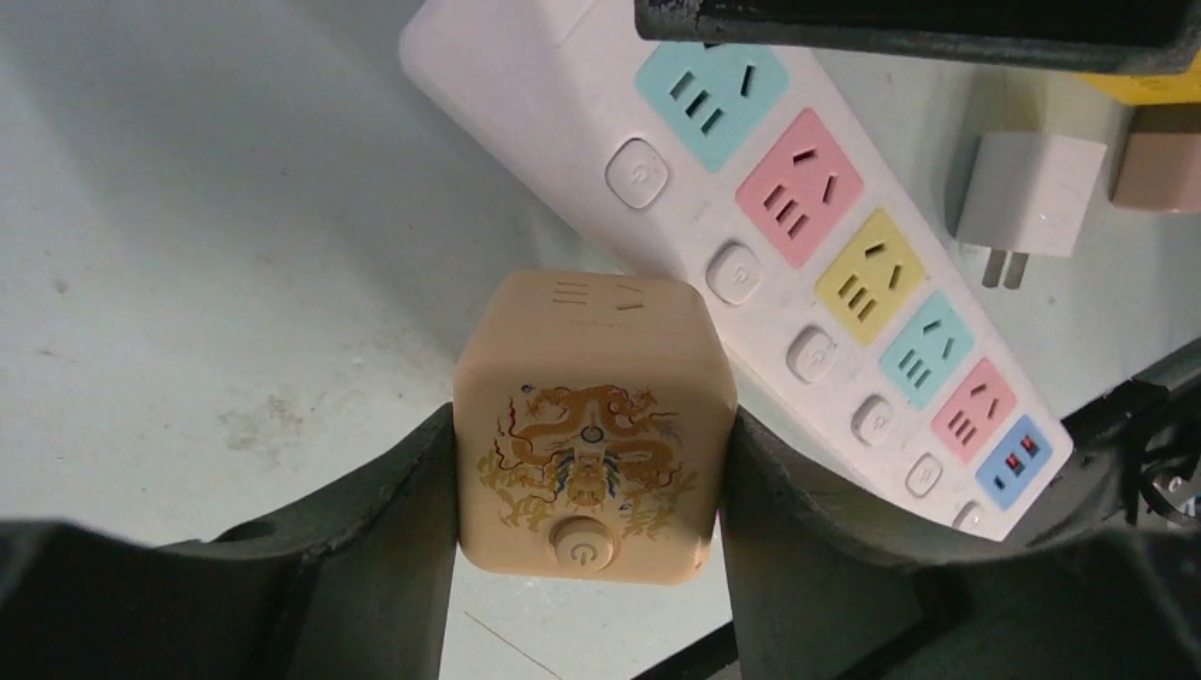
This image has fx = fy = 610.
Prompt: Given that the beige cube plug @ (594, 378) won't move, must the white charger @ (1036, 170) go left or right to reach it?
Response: left

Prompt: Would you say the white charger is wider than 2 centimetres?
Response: yes

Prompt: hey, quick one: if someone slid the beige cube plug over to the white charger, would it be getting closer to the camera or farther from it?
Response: farther

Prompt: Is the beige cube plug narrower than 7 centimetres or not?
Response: yes

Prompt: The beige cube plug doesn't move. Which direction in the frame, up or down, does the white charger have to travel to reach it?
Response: down

